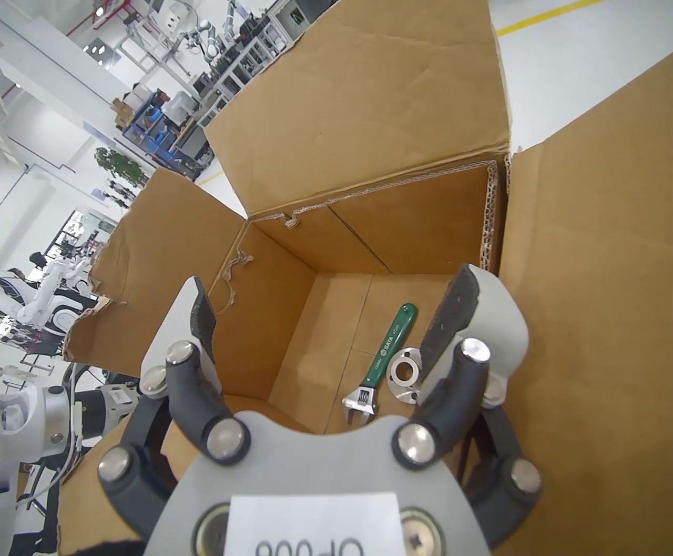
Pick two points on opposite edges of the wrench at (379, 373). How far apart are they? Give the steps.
Physical size ≈ 14.8 cm
Edges: (349, 423), (417, 313)
Apparent size = √((417 - 349)² + (423 - 313)²) = 129 px
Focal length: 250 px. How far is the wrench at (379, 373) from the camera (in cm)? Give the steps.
Depth = focal length · physical size / apparent size = 250 · 14.8 / 129 = 28.7 cm
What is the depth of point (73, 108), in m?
4.450
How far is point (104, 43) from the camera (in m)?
4.462
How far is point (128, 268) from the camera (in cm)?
26.0
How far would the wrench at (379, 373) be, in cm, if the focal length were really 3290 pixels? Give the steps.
Depth = focal length · physical size / apparent size = 3290 · 14.8 / 129 = 377.5 cm
